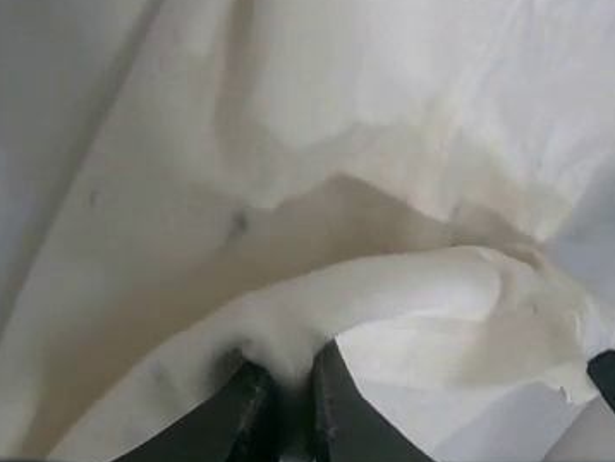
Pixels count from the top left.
- Is point column 55, row 419 or point column 292, row 299 the nearer one?
= point column 292, row 299
- Which is closer: point column 438, row 279, point column 140, row 188?
= point column 140, row 188
- What is the distance between the camera and point column 236, row 224 in centimetres? Leave out the unit.
= 18.6
- the depth at point column 0, row 431 in centimetres? Leave out the unit.
= 17.5
- distance from camera to point column 416, row 115 in centimetres? Leave out the unit.
= 21.0
- How far are point column 236, row 224 and point column 438, row 279 from each other in centimetres? Leave out the unit.
= 6.4
